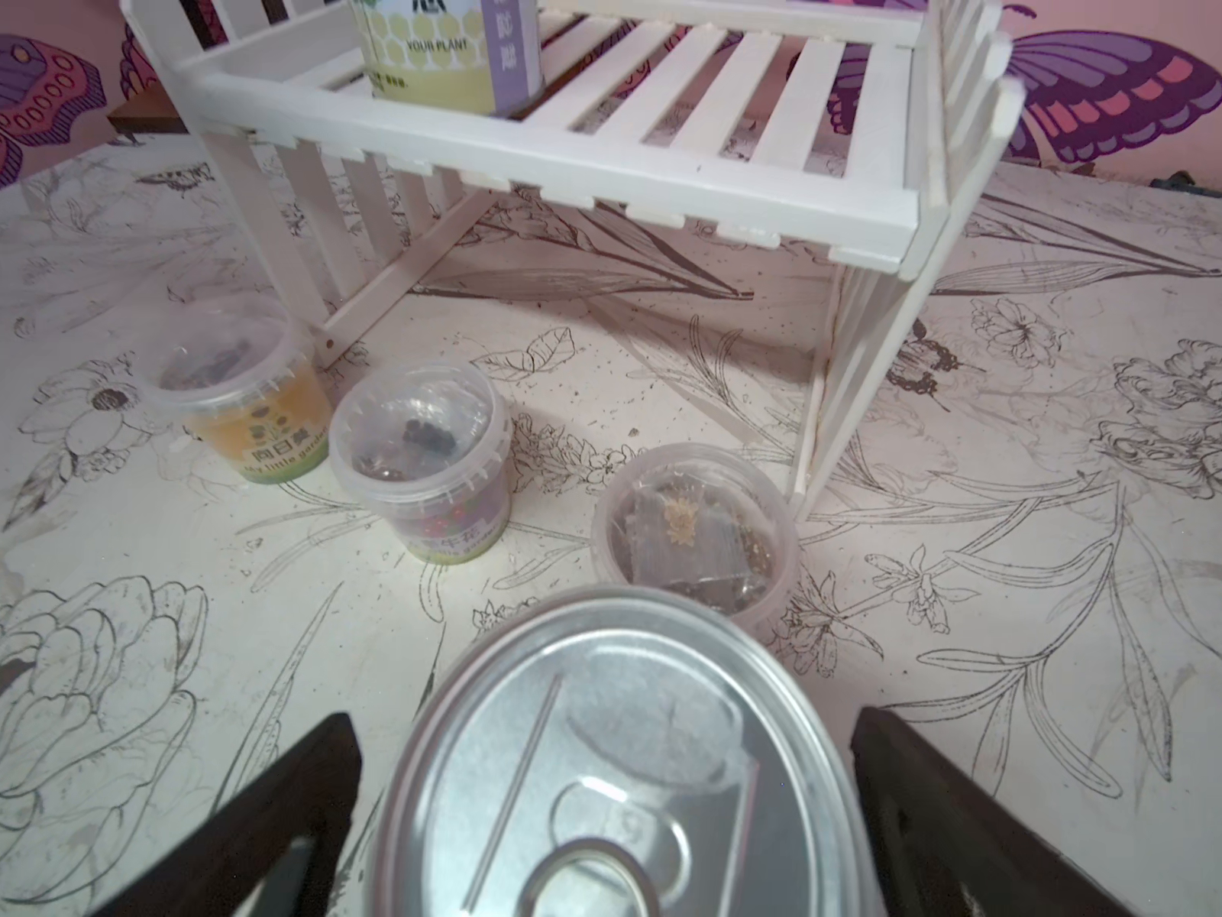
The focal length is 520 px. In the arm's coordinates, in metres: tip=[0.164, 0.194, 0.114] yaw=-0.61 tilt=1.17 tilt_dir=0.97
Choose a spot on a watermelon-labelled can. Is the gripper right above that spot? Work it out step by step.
Watermelon-labelled can: pixel (450, 52)
Going straight down, the gripper lands at: (611, 744)
Gap right in the image ~ -0.059 m
Gap up in the image ~ 0.204 m
Image right, in the arm's axes = (cos(yaw), sin(yaw)) = (cos(-0.61), sin(-0.61)) = (0.820, -0.573)
Image up, in the arm's axes = (-sin(yaw), cos(yaw)) = (0.573, 0.820)
Move = gap right * image right + gap up * image up = -0.059 * (0.820, -0.573) + 0.204 * (0.573, 0.820) = (0.069, 0.201) m
Target = tip + move = (0.164, 0.194) + (0.069, 0.201) = (0.233, 0.395) m
Distance to move = sqrt(0.069**2 + 0.201**2) = 0.213 m
Lined up (within 0.02 m)? 0.213 >= 0.02, so no
